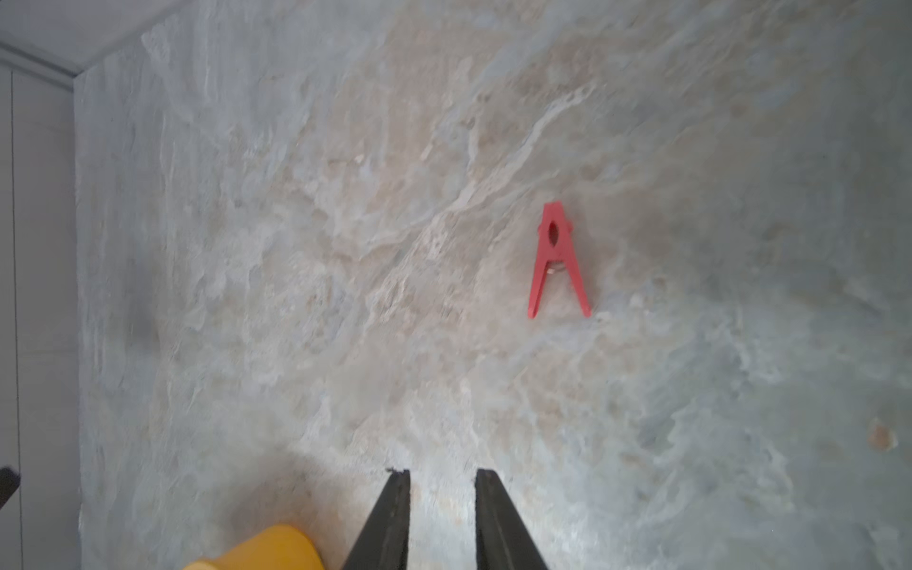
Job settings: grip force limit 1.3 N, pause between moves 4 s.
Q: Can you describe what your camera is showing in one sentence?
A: A red clothespin lies on a marbled surface, with two dark gripper tips and part of a yellow object at the bottom of the view.
Q: how much left or right till im lined up with the red pin near (558, 251)
Use cm. A rough figure will do. Write numbers in words.
A: six centimetres right
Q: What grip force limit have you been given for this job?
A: 1.3 N
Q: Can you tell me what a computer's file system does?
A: It organises how files are stored, named and found on a storage device.
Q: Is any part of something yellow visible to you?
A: Yes, part of a yellow object shows at the bottom edge of the view.
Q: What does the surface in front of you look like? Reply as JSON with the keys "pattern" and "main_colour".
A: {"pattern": "marbled, stone-like", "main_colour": "grey"}
Q: How much should the hand move up or down, in its own frame, to line up with the red pin near (558, 251) (cm)? A rough figure will do. Write numbers in words.
A: four centimetres up
Q: 20 centimetres forward along the gripper axis — would that still leave it short of the red pin near (558, 251)? Yes or no?
A: no
